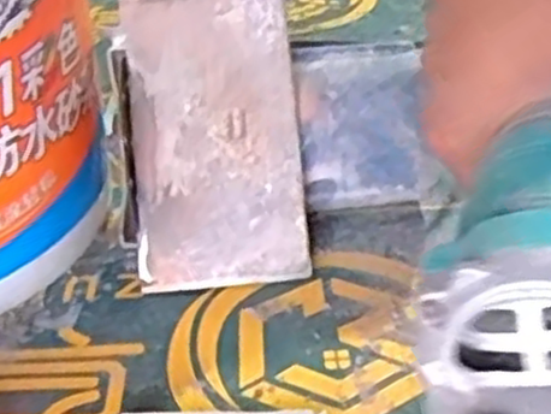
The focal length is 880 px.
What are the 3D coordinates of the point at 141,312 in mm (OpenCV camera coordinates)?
(-76, 59, 498)

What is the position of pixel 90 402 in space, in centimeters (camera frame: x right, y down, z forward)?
(-9.2, 9.7, 44.4)

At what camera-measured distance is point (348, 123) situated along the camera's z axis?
0.520 metres

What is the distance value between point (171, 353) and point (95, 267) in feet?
0.310

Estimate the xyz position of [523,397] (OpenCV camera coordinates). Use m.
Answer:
(0.064, 0.049, 0.238)

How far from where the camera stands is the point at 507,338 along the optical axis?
9.48 inches

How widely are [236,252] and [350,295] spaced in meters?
0.068

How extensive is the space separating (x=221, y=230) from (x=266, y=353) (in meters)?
0.079

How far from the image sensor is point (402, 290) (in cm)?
50.3

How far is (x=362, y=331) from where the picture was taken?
0.476 meters

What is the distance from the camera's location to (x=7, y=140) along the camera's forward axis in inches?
18.01

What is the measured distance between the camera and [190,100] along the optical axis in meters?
0.507

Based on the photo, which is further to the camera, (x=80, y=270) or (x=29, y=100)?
(x=80, y=270)

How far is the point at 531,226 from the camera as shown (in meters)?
0.255

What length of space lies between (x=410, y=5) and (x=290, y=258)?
1.301ft

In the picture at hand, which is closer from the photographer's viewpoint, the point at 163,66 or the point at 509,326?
the point at 509,326

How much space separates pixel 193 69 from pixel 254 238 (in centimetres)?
10.4

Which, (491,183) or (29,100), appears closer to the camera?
(491,183)

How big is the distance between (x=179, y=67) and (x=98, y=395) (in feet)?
0.617

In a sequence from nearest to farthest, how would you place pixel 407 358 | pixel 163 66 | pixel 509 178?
pixel 509 178 → pixel 407 358 → pixel 163 66

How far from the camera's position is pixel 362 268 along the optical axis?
1.705ft

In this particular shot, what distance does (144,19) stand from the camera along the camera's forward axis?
19.96 inches

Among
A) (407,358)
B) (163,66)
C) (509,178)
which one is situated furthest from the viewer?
(163,66)
